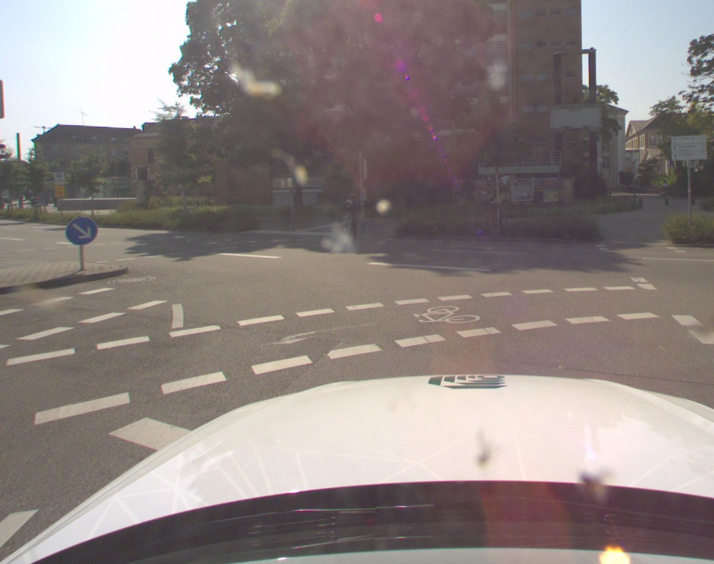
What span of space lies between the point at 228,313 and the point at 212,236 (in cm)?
1642

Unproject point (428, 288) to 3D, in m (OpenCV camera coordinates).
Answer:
(1.25, 0.11, 7.98)

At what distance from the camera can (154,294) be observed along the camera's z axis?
8766 millimetres

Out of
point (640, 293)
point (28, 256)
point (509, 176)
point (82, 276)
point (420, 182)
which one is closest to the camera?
point (640, 293)

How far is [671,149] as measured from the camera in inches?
488

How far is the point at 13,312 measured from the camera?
818 cm

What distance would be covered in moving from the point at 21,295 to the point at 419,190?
29.5 meters

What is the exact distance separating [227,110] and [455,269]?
28.8 meters

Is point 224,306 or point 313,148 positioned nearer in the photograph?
point 224,306

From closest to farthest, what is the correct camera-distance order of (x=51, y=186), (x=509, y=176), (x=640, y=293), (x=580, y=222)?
(x=640, y=293)
(x=580, y=222)
(x=509, y=176)
(x=51, y=186)

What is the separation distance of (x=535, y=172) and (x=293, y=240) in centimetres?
1467

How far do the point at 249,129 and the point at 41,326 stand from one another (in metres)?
22.0

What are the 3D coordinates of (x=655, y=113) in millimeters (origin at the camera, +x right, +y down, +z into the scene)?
(32238, -17548, 43170)

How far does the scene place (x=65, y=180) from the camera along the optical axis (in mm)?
36054

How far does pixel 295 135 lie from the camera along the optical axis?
28.1 m

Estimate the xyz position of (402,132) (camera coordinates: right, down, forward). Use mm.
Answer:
(2825, -8988, 27849)

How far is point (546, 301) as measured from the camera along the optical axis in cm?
642

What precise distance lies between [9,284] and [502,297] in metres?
8.91

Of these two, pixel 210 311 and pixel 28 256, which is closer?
pixel 210 311

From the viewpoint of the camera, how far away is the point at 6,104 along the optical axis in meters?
10.5

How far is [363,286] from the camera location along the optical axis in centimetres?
846

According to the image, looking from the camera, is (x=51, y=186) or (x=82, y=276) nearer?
(x=82, y=276)

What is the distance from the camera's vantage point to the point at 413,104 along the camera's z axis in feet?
94.6
